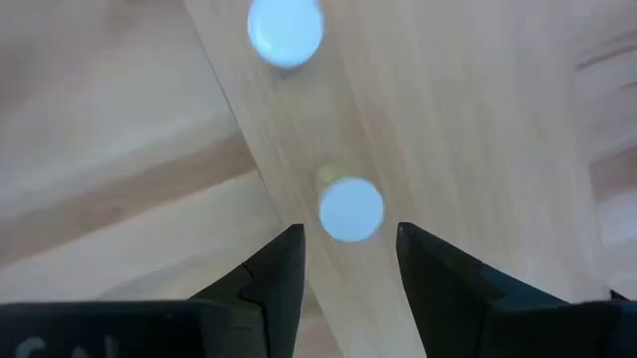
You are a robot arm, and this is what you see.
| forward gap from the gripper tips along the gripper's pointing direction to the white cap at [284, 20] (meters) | 0.030 |
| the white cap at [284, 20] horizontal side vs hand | left |
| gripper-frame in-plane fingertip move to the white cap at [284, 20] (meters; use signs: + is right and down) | [-0.023, -0.071] |
